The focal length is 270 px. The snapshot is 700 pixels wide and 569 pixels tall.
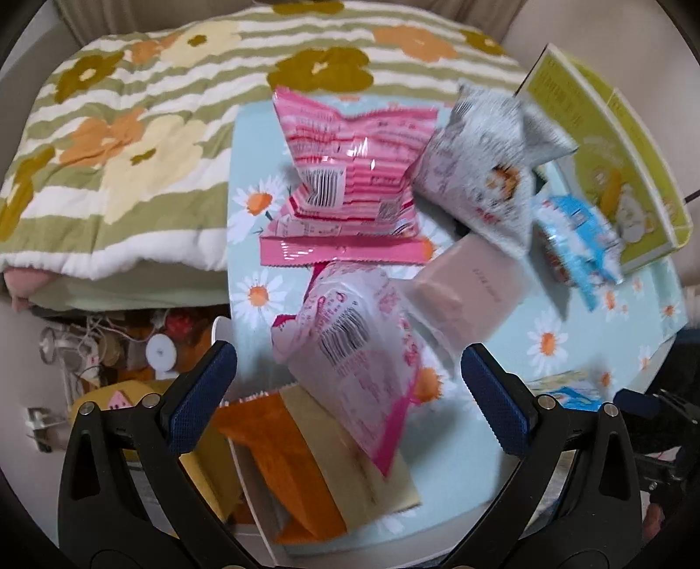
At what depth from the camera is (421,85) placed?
56.0 centimetres

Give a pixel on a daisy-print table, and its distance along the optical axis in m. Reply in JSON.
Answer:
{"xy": [463, 460], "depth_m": 0.156}

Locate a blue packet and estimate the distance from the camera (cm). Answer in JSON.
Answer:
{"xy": [577, 236], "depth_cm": 16.8}

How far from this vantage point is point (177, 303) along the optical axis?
539 mm

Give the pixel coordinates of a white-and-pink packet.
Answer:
(354, 354)

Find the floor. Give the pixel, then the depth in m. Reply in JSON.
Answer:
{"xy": [138, 374], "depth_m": 0.683}

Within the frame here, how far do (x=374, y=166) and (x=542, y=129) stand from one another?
0.123 m

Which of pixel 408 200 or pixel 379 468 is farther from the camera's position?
pixel 408 200

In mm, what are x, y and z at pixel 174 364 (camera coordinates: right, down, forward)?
(-590, 324, 716)

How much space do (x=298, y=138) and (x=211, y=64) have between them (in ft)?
2.302

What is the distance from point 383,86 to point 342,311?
61.3cm

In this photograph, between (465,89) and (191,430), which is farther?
(465,89)

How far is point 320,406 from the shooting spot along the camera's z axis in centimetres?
12.1

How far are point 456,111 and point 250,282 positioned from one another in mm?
191

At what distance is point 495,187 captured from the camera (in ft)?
0.501

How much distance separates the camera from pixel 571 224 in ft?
0.561

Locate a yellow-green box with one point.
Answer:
(613, 166)

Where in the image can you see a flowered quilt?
(122, 153)

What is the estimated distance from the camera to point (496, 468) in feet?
0.503

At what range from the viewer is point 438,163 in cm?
16.9

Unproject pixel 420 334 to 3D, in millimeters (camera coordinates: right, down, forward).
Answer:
(49, 48, 184)

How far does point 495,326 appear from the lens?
0.537ft

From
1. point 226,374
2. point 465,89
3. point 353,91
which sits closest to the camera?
point 226,374
